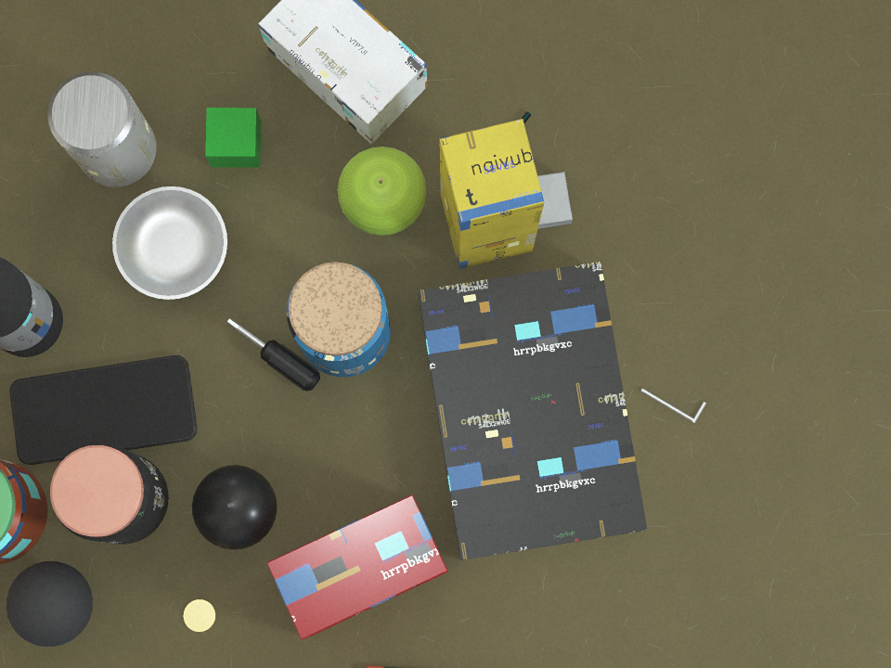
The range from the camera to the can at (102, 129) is one hundred forty-three centimetres.
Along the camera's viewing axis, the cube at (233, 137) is one hundred fifty-two centimetres out.
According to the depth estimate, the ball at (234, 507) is one hundred forty-five centimetres from the camera.
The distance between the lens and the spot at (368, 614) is one hundred fifty-one centimetres.
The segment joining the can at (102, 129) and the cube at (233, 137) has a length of twelve centimetres.
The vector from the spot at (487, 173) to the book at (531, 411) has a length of twenty-three centimetres.
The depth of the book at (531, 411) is one hundred fifty centimetres.
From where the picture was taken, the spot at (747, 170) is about one hundred fifty-five centimetres away.
